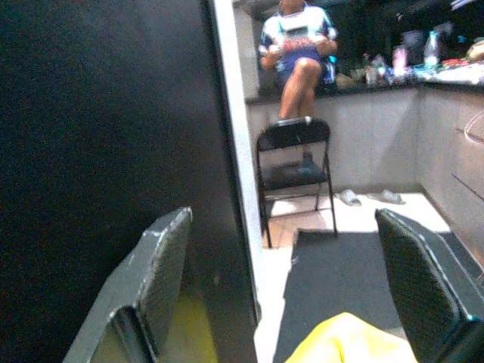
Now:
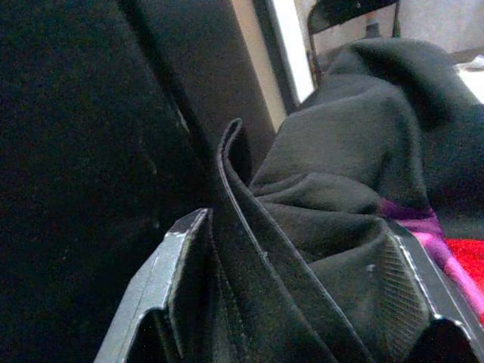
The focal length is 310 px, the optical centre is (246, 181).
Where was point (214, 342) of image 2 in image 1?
out of view
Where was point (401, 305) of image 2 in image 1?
out of view
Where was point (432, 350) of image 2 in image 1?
on the gripper
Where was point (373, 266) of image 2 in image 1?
out of view
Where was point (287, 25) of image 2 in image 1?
[240, 142]
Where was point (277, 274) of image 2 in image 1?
out of view
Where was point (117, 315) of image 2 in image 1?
on the gripper
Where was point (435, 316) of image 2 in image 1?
out of view
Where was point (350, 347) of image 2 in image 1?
out of view
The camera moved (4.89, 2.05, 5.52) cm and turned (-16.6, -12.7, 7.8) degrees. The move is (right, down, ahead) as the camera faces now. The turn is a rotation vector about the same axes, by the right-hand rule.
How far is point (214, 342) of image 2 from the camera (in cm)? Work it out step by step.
Match in image 1: out of view, so can't triangulate
Estimated depth ≈ 8.0 cm
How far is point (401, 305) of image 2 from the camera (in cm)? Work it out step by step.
Match in image 1: out of view, so can't triangulate
Estimated depth ≈ 7.5 cm
